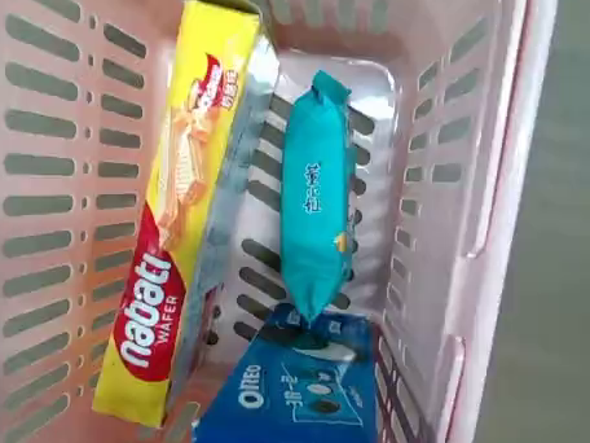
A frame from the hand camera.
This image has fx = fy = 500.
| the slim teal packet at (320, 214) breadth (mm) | 36 |
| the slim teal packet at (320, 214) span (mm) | 131 |
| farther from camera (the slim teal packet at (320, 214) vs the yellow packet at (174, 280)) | slim teal packet |
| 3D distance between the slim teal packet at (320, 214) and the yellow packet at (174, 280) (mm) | 86 |
